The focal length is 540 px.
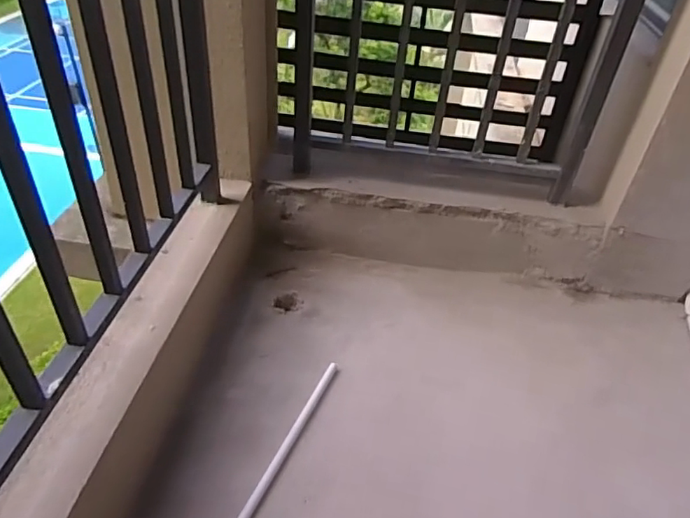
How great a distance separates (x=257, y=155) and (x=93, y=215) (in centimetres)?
71.5

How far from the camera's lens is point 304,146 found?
1558 mm

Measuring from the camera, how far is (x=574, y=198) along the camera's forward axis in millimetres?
1517

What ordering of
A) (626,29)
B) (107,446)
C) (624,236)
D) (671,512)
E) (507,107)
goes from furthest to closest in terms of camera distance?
(507,107) → (624,236) → (626,29) → (671,512) → (107,446)

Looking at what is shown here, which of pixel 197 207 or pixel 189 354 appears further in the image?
pixel 197 207

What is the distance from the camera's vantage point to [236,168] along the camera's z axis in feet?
4.858

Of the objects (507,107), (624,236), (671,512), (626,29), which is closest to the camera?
(671,512)

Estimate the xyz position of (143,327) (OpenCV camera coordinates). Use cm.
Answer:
(-40.7, 13.9, 107.1)

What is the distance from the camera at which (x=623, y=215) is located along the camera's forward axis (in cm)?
142.6

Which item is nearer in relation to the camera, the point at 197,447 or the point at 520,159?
the point at 197,447

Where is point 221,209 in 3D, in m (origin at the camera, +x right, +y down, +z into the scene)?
(-0.327, -0.129, 1.425)

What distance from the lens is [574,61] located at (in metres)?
1.885

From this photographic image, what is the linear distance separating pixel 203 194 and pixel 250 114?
24.9cm

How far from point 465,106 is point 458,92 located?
38 millimetres

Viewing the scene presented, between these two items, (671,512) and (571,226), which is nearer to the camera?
(671,512)

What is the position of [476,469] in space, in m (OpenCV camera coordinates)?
(0.260, 0.416, 1.036)

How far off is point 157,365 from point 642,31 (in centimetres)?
140.7

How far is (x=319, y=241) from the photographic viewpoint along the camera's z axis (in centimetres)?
166.3

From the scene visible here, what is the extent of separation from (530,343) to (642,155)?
54.1cm

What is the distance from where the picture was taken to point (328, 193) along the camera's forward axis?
1.553 metres

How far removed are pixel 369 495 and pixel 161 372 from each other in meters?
0.466

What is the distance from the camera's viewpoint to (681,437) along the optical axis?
1142 mm

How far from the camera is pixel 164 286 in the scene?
117.0cm
